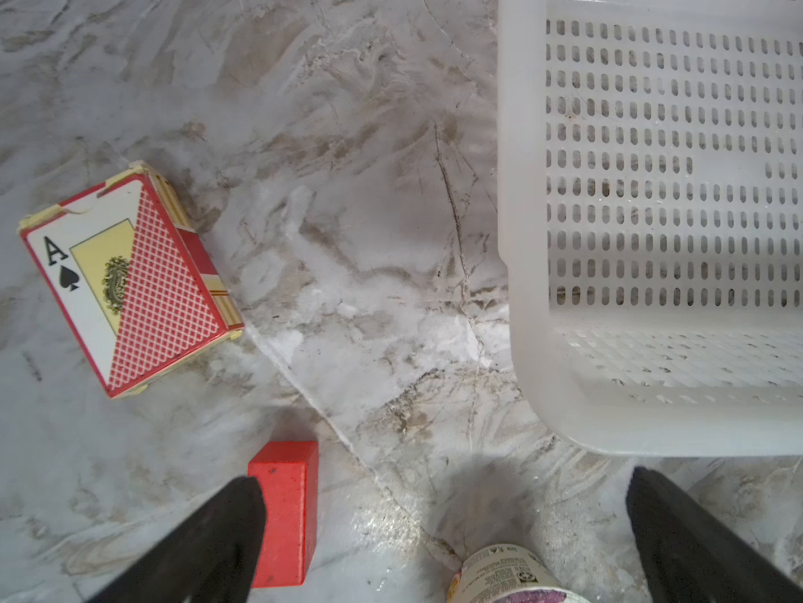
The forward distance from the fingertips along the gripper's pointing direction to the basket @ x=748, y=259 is 158 mm.
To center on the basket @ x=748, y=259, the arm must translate right.
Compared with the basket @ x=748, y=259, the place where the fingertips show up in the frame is lower.
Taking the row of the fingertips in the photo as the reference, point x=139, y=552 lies below it.
